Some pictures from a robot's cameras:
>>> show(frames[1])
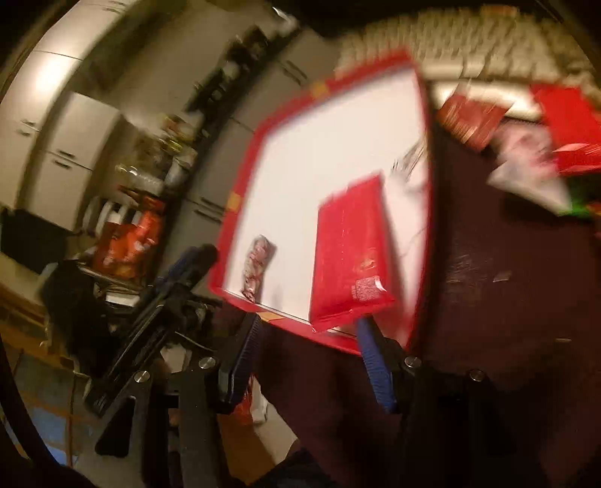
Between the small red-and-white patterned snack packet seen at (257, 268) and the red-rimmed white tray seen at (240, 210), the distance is 11.6 cm.
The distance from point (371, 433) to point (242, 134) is 102.3 cm.
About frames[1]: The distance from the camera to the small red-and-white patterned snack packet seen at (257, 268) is 25.3 cm.
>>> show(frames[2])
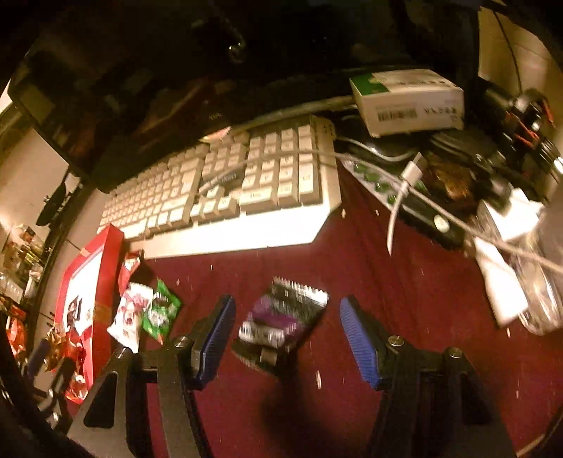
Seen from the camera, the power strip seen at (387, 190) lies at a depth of 16.6 cm.
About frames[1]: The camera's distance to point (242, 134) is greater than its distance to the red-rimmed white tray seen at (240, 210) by 53.0 cm.
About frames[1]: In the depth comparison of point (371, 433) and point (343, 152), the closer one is point (371, 433).
